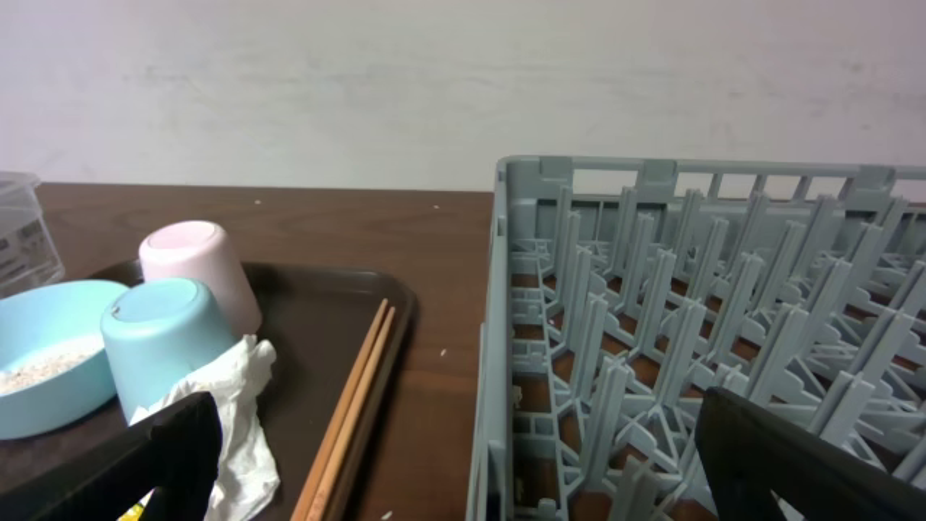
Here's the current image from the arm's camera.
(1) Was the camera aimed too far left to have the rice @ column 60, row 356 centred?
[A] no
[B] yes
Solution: A
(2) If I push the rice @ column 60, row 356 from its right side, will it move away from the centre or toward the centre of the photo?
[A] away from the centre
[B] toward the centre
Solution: A
